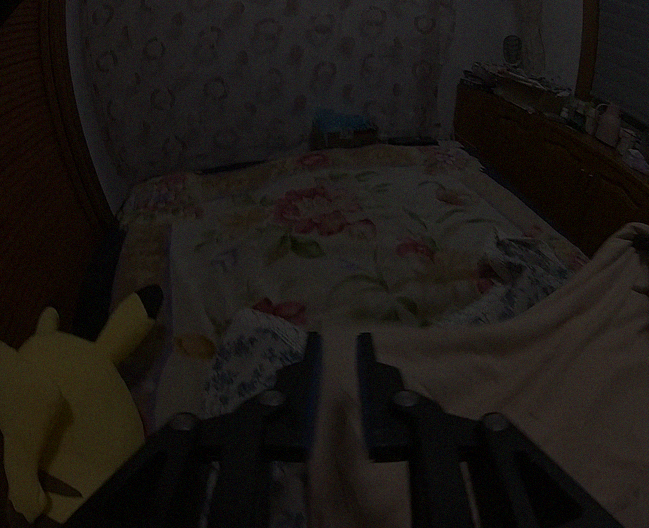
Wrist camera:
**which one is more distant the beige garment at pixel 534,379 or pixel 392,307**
pixel 392,307

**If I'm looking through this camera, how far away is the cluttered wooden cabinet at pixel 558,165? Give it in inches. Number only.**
42

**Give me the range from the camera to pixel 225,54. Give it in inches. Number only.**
50

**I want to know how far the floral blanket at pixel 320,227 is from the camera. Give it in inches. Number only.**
31

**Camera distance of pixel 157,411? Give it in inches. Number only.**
15

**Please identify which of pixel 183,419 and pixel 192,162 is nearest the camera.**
pixel 183,419

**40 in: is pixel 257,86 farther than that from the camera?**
yes

